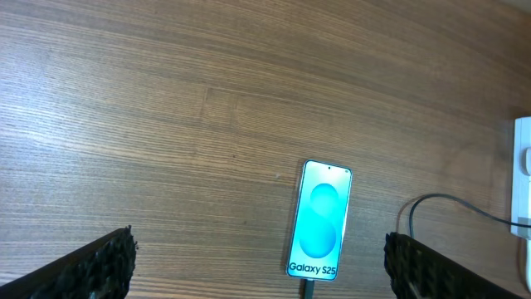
Prompt: Lateral offset direction of the phone seen at (320, 218) relative to the TCP: left or right?
Response: right

Prompt: If we only count the gripper's forward direction, how far is the phone seen at (320, 218) from the fingertips, in centimeters? Number only.
Response: 20.0

